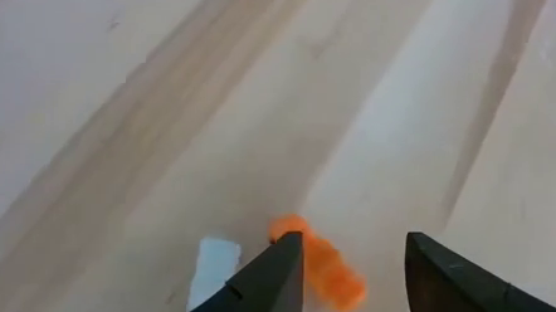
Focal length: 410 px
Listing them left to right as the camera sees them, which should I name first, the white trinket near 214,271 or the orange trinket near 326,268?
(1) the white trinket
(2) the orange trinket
1
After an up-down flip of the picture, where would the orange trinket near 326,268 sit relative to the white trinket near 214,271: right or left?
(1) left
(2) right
2
